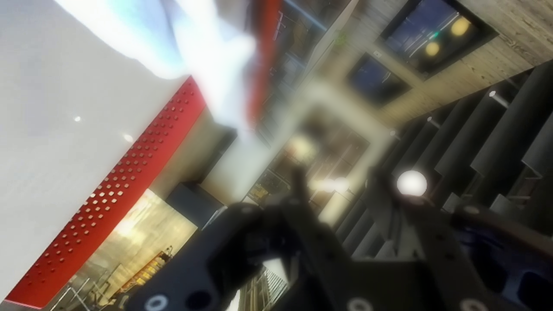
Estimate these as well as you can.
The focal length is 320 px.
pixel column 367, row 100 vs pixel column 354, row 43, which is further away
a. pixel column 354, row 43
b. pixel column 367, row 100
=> b.
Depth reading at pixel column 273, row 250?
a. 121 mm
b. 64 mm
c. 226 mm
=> a.
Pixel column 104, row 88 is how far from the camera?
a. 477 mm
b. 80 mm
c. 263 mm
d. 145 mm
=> c.
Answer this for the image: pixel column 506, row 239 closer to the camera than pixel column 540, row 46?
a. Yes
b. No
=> a.
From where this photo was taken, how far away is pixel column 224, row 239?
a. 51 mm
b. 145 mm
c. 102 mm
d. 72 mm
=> c.
